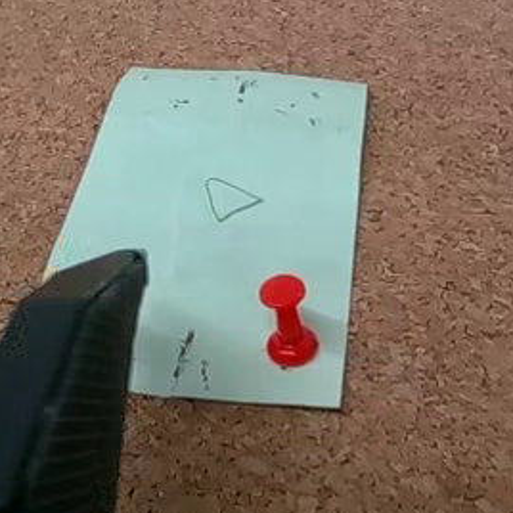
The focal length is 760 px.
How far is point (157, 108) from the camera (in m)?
0.151
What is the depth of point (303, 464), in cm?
10.3
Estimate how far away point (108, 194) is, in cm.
13.6
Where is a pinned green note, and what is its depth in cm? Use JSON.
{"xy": [217, 232], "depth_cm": 13.0}
